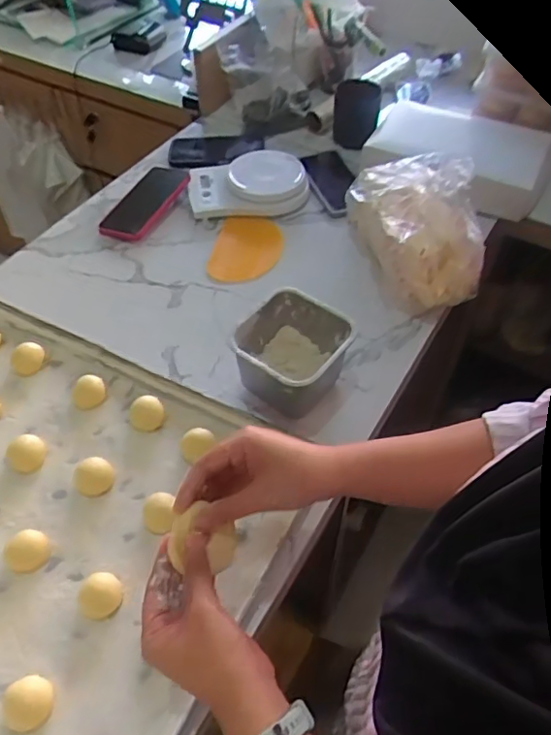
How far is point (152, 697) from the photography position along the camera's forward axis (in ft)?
1.59

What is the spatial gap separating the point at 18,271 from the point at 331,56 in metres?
0.65

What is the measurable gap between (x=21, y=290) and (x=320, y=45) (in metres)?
0.66

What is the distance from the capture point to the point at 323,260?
809mm

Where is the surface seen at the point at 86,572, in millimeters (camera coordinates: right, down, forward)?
(-186, 203, 554)

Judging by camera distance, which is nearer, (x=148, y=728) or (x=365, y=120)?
(x=148, y=728)

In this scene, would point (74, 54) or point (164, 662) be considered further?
point (74, 54)

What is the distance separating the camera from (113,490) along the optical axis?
1.991 feet

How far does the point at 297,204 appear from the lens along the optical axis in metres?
0.86

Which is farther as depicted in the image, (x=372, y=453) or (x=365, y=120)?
(x=365, y=120)

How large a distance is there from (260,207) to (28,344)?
39.2 centimetres

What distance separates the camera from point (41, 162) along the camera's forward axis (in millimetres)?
1318

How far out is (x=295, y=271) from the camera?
2.616 ft

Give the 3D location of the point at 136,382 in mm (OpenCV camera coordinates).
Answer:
(-169, 18, 681)

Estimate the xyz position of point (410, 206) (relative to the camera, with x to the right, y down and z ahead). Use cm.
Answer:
(16.9, -20.2, 70.2)

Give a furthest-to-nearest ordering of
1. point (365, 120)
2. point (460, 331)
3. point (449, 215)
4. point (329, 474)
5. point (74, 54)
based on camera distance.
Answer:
point (74, 54) → point (460, 331) → point (365, 120) → point (449, 215) → point (329, 474)

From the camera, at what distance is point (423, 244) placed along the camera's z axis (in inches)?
26.85

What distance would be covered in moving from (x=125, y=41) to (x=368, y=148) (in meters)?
0.67

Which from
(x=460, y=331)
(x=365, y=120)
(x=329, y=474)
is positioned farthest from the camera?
(x=460, y=331)

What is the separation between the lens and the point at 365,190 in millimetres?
759

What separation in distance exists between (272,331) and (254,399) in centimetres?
8.8

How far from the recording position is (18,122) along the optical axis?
4.752ft

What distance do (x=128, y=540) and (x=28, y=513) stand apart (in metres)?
0.11
